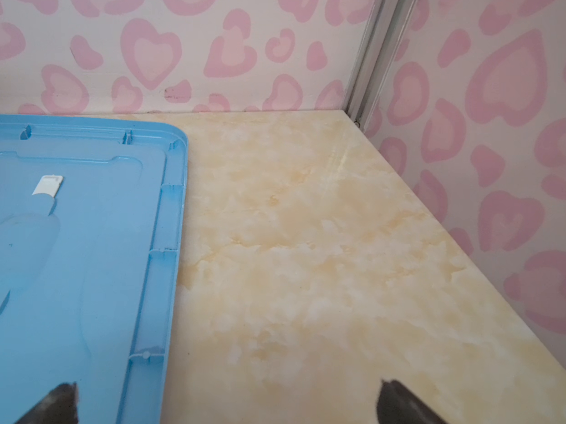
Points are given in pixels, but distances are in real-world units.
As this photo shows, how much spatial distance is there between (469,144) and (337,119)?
15.2 centimetres

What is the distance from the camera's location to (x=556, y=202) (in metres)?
0.295

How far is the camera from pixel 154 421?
0.466 feet

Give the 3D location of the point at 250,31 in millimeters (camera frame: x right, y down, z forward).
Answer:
(-44, -213, 393)

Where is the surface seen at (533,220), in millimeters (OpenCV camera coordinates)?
(212, 8, 311)

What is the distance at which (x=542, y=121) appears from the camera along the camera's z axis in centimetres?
30.3

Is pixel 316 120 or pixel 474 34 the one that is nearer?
pixel 474 34

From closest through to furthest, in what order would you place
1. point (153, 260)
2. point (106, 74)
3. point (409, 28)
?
point (153, 260), point (106, 74), point (409, 28)

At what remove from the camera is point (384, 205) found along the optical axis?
0.324 metres

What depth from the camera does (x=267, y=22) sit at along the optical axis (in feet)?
1.292

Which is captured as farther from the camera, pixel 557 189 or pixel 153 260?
pixel 557 189

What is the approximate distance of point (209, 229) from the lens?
25.4cm

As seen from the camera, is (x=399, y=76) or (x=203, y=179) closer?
(x=203, y=179)

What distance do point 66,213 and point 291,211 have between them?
19.5cm

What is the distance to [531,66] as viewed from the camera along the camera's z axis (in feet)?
1.015

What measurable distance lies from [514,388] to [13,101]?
0.551 m

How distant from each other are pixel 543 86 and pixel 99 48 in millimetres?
442

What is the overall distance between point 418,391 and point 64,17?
0.462 m

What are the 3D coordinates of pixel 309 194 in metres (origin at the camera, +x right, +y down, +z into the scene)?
(0.023, -0.015, 0.313)

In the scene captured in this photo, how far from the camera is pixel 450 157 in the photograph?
1.251 ft

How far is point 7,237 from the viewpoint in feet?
0.648

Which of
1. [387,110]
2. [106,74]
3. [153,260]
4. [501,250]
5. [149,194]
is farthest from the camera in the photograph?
[387,110]

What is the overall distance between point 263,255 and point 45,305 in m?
0.157
